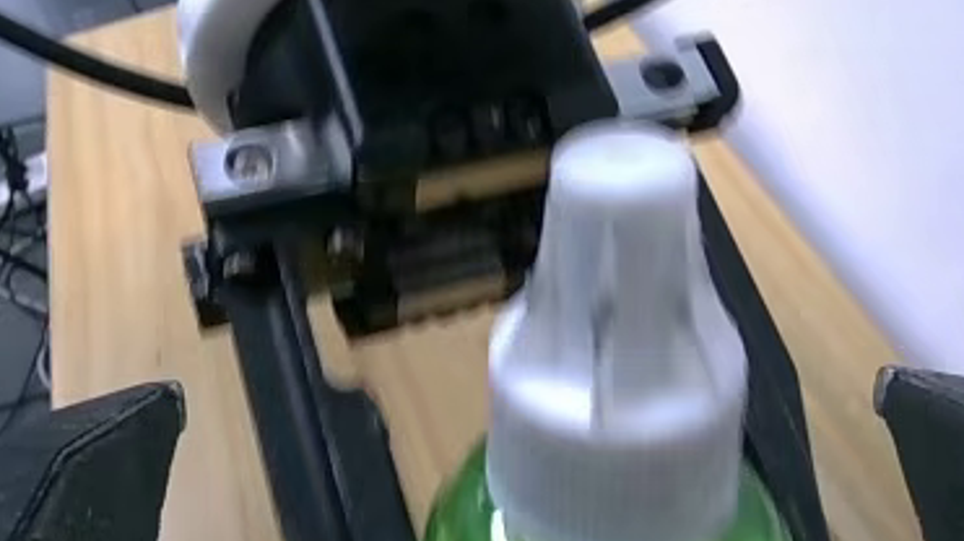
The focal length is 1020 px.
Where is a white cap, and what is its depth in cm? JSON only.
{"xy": [617, 362], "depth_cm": 9.4}
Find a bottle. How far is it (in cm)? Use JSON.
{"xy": [622, 526], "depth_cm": 10.3}
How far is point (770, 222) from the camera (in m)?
0.420
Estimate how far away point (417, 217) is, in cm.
14.5
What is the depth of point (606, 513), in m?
0.102
